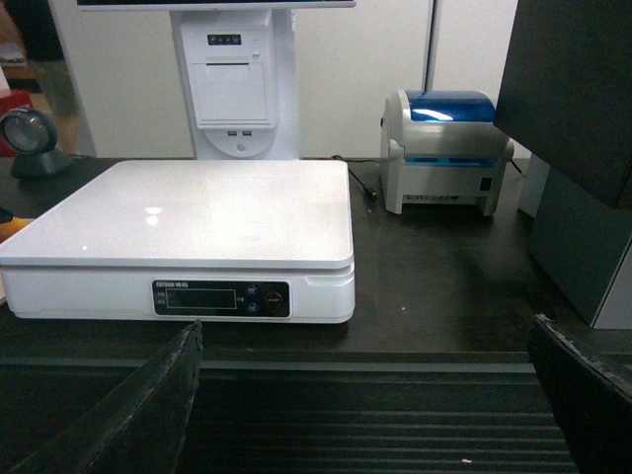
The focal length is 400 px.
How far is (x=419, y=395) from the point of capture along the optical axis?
0.411 m

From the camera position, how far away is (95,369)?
15.85 inches

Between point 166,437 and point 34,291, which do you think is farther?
point 34,291

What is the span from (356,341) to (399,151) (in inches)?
12.21

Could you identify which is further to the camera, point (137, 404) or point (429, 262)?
point (429, 262)

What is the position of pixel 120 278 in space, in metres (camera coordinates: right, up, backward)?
(-0.193, -0.031, -0.380)

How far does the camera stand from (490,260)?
1.740ft

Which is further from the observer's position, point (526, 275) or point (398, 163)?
point (398, 163)

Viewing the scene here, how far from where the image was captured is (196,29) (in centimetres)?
55.6

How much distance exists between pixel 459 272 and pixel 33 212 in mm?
680

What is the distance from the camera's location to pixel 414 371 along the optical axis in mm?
398

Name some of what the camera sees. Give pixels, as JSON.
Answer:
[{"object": "scale", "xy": [197, 212]}]

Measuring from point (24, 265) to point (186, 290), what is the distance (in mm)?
161

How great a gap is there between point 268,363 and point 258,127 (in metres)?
0.382

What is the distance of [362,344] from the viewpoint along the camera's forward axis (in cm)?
39.8

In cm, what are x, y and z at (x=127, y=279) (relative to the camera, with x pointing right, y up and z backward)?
(-18.7, -3.2, -38.0)

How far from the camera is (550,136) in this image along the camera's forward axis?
14.81 inches

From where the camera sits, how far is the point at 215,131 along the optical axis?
647 millimetres
